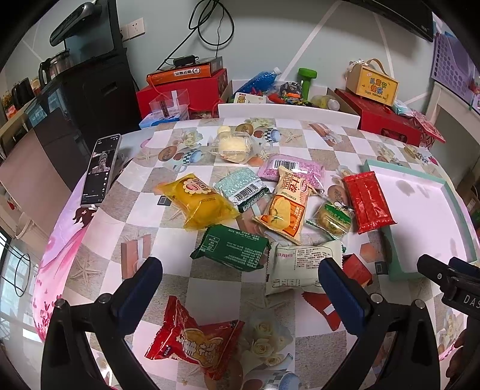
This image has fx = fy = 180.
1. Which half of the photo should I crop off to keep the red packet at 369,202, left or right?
Left.
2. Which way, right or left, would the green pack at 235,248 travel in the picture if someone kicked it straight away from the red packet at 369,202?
Left.
